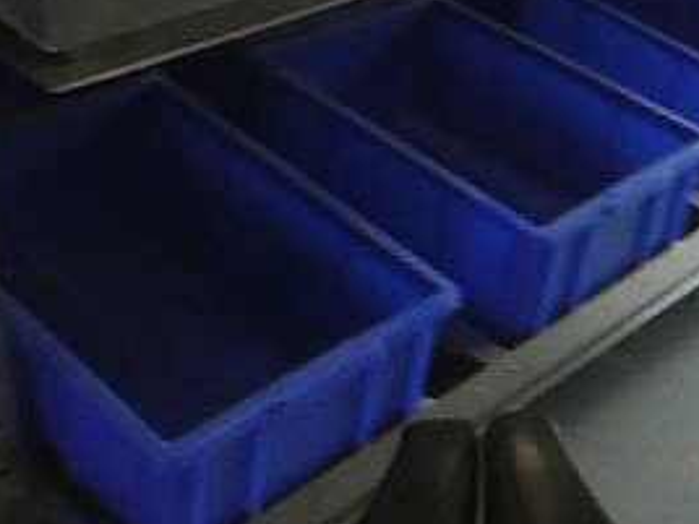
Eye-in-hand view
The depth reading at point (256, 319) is one hundred forty-three centimetres.
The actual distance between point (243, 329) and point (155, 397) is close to thirteen centimetres.
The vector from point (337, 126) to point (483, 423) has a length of fifty centimetres.
